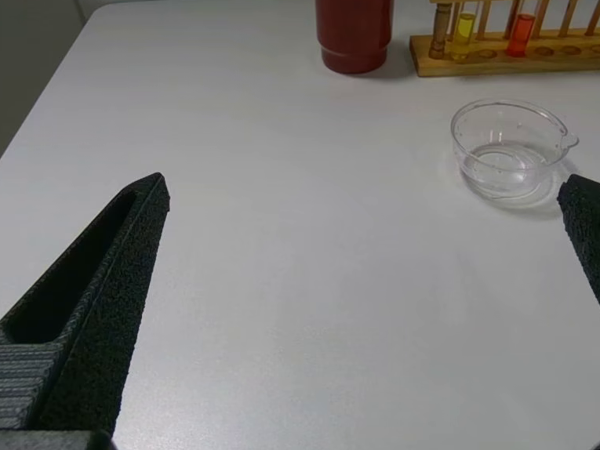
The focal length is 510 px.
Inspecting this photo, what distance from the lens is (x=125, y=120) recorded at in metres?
0.485

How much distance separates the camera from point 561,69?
0.487 m

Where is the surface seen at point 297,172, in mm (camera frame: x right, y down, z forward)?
(-1, -44, 417)

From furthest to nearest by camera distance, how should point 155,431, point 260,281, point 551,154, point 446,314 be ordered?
point 551,154 > point 260,281 > point 446,314 > point 155,431

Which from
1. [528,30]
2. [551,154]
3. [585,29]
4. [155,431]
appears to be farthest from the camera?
[585,29]

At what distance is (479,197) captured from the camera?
0.383m

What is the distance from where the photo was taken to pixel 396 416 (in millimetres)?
278

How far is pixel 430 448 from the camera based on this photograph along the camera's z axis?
26.5cm

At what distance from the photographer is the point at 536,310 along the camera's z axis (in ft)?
1.030

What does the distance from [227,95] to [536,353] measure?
357 millimetres

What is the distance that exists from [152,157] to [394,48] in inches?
11.12

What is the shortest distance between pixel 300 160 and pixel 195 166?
0.089 metres

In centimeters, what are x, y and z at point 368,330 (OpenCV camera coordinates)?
(4.3, 6.5, 31.5)

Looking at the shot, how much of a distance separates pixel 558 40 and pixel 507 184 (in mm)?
223

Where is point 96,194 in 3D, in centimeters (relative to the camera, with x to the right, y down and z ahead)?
(-16.6, -2.6, 41.9)

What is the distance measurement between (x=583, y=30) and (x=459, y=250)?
13.38 inches

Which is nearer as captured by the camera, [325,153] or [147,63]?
[325,153]

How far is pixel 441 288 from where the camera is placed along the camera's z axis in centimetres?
33.1

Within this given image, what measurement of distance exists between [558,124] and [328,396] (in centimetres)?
31.5

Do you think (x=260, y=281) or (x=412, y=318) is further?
(x=260, y=281)

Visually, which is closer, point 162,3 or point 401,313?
point 401,313

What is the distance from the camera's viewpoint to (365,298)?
1.085ft

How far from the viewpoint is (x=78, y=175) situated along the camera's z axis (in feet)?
1.430
